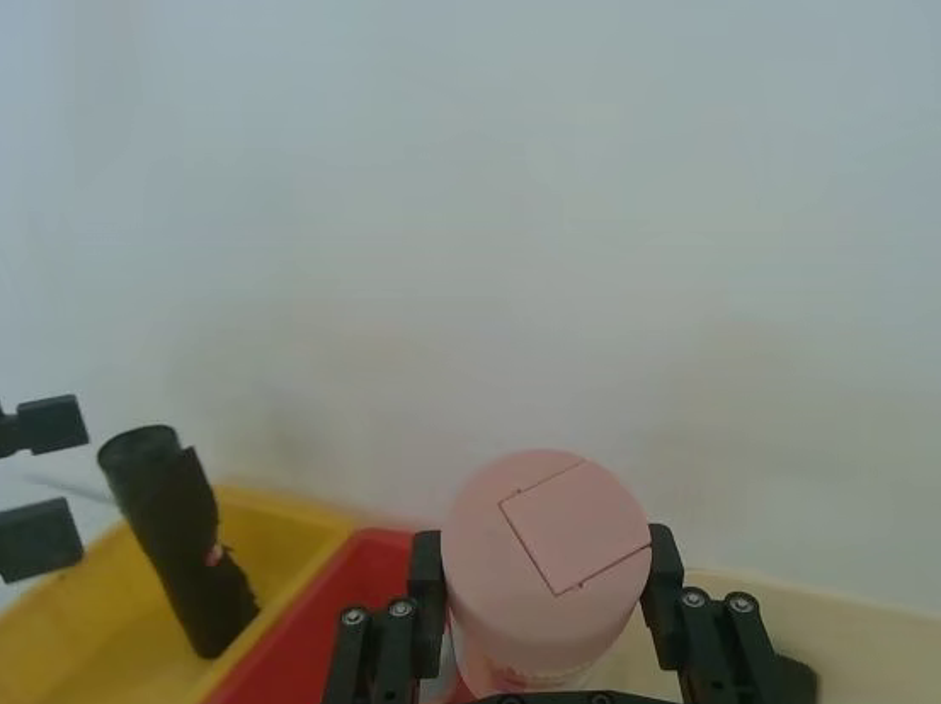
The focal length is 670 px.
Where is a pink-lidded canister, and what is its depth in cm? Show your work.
Position in the image: (547, 538)
Endpoints: (446, 579), (649, 560)
Span in pixels = sqrt((649 - 446)^2 + (579 - 560)^2) = 204 px
Actual span ≈ 4.7 cm
Depth = focal length * actual span / span in pixels = 670 * 4.7 / 204 = 15.4 cm
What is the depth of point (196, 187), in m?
0.398
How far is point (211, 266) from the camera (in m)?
0.422
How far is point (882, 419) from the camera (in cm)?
30.1
